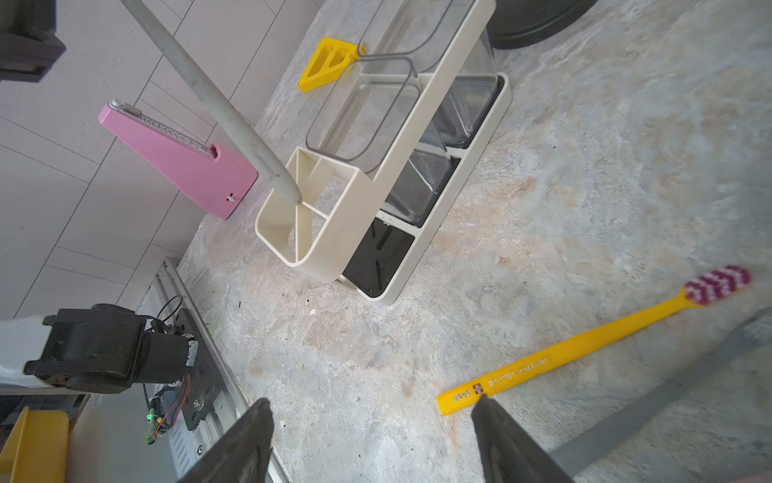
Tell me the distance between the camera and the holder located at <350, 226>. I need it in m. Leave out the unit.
0.179

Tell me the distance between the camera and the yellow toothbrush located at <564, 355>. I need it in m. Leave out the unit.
0.170

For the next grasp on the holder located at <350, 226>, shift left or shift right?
left

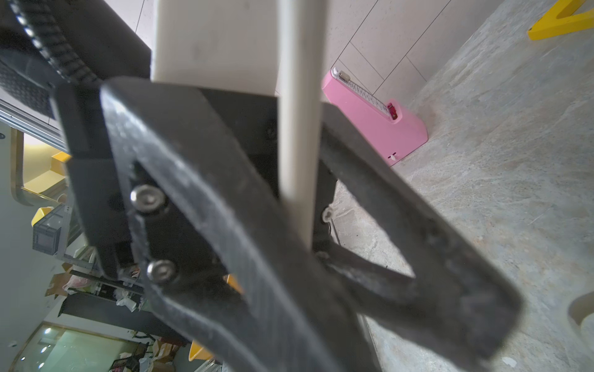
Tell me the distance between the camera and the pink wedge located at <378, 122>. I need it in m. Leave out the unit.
0.382

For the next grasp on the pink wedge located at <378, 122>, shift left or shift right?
right

